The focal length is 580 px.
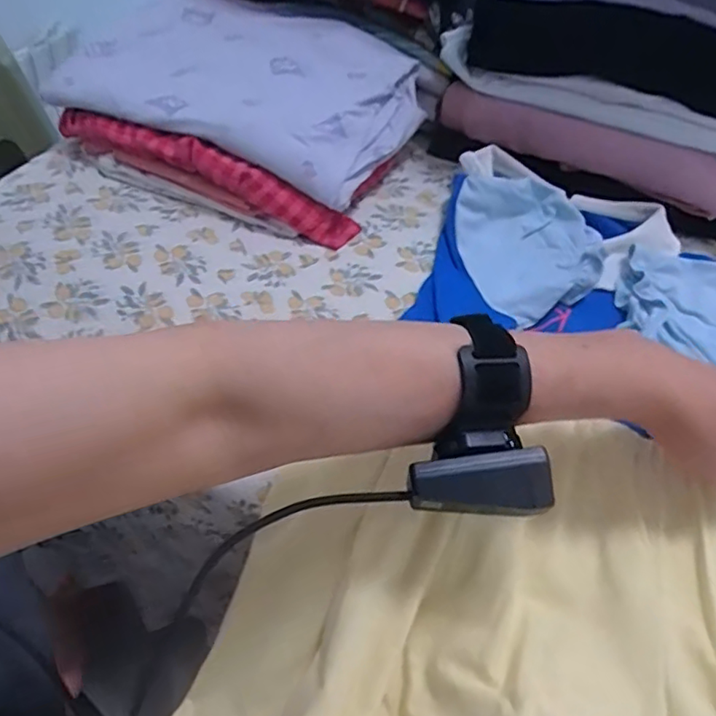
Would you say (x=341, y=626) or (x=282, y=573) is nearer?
(x=341, y=626)

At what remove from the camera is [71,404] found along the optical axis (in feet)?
0.677

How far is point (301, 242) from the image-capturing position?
52.0 centimetres

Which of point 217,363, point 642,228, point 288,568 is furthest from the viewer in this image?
point 642,228

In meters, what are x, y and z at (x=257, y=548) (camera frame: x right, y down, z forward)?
(-0.067, 0.126, 0.379)

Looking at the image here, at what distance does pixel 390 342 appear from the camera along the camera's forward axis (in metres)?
0.269

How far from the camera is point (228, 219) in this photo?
51.7cm

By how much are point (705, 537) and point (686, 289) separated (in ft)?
0.762

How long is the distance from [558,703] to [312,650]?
13.8 cm

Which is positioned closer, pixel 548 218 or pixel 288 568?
pixel 288 568

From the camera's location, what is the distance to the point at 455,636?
0.327 metres

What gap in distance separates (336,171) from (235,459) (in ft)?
1.035

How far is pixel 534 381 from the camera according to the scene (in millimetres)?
283

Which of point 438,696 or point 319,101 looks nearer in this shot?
point 438,696

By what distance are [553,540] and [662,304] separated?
23.4cm

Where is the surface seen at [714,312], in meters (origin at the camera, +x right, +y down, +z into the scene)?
(0.298, -0.038, 0.484)

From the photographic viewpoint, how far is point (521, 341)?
0.939ft

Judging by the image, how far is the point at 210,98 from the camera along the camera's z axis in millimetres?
496

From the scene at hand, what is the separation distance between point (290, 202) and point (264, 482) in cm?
24.7

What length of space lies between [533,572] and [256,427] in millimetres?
195

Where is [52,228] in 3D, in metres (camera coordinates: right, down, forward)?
(-0.249, -0.105, 0.474)

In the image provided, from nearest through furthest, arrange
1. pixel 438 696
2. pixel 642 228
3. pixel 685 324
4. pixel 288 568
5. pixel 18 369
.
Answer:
pixel 18 369, pixel 438 696, pixel 288 568, pixel 685 324, pixel 642 228

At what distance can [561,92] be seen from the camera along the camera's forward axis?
52.9 cm
